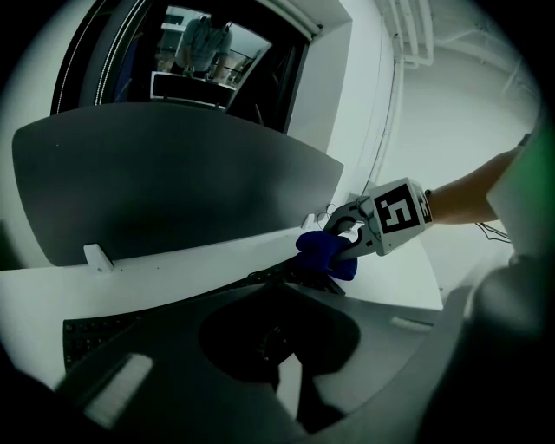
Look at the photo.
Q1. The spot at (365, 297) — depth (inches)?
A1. 9.3

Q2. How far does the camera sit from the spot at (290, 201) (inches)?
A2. 14.1

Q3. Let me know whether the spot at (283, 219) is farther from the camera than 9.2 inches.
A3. yes

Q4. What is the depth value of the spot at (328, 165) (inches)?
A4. 14.9

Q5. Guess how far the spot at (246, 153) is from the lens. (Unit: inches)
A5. 8.5

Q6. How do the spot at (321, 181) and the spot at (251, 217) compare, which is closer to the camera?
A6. spot at (251, 217)

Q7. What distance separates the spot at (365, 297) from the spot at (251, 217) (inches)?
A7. 12.8

